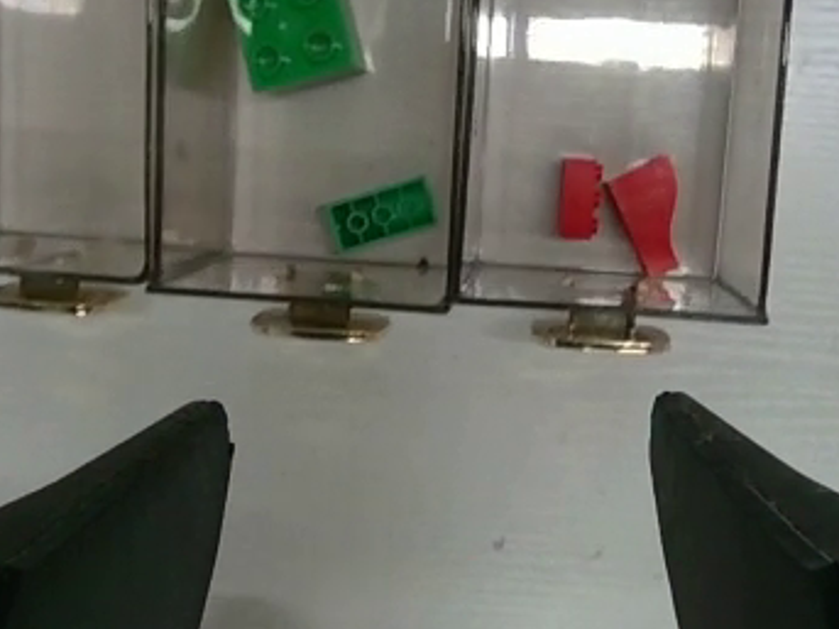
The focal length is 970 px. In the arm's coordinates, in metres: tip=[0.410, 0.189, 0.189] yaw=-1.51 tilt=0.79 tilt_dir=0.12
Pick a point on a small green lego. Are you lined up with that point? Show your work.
Small green lego: pixel (395, 211)
Where the gripper would land if lowered straight down: (491, 312)
Gap right in the picture: about -0.028 m
Gap up in the picture: about 0.033 m
Picture right, in the arm's axes = (cos(yaw), sin(yaw)) = (cos(-1.51), sin(-1.51)) = (0.061, -0.998)
Picture up, in the arm's axes = (-sin(yaw), cos(yaw)) = (0.998, 0.061)
Move = gap right * picture right + gap up * picture up = -0.028 * (0.061, -0.998) + 0.033 * (0.998, 0.061) = (0.031, 0.030) m
New position = tip + move = (0.410, 0.189) + (0.031, 0.030) = (0.441, 0.219) m
Length of the move = sqrt(0.031^2 + 0.030^2) = 0.043 m
Lined up (within 0.02 m)? 0.043 >= 0.02, so no
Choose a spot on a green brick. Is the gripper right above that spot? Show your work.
Green brick: pixel (297, 28)
Where the gripper would land if lowered straight down: (491, 312)
Gap right in the picture: about -0.053 m
Gap up in the picture: about 0.085 m
Picture right, in the arm's axes = (cos(yaw), sin(yaw)) = (cos(-1.51), sin(-1.51)) = (0.061, -0.998)
Picture up, in the arm's axes = (-sin(yaw), cos(yaw)) = (0.998, 0.061)
Move = gap right * picture right + gap up * picture up = -0.053 * (0.061, -0.998) + 0.085 * (0.998, 0.061) = (0.082, 0.058) m
New position = tip + move = (0.410, 0.189) + (0.082, 0.058) = (0.492, 0.247) m
Length of the move = sqrt(0.082^2 + 0.058^2) = 0.100 m
Lined up (within 0.02 m)? 0.100 >= 0.02, so no
